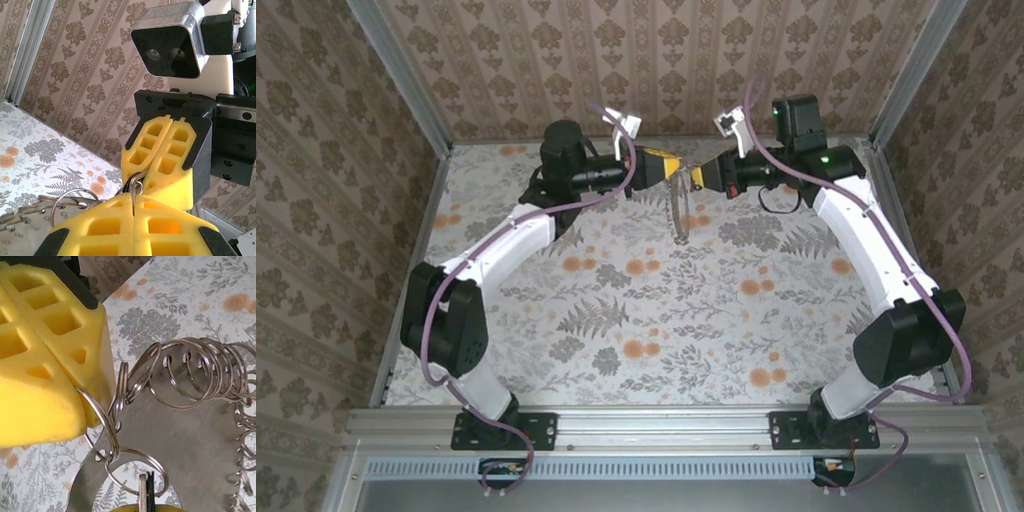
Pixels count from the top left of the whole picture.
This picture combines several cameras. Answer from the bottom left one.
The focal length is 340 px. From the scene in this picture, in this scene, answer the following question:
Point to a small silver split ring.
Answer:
(137, 470)

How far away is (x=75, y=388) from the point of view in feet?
0.301

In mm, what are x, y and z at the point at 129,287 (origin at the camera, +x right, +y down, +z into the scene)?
(4, -205, 731)

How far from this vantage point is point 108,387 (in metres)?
0.110

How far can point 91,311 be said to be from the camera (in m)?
0.111

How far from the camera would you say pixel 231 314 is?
0.542m

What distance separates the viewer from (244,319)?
20.61 inches

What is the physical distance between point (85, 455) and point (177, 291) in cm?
34.4

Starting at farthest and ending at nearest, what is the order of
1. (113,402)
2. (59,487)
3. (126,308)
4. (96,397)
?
(126,308) > (59,487) > (113,402) > (96,397)

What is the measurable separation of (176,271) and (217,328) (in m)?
0.198

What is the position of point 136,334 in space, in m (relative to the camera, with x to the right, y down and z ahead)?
(0.017, -0.092, 0.637)

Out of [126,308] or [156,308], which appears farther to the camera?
[126,308]

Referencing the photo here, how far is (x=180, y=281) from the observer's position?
653 mm

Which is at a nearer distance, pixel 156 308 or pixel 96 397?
pixel 96 397

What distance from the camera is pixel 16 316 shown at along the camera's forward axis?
4.13 inches

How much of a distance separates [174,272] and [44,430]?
2.090ft

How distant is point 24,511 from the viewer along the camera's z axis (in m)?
0.545

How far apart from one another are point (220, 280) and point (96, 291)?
1.038 feet

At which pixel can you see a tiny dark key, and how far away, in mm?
(143, 496), 79 mm
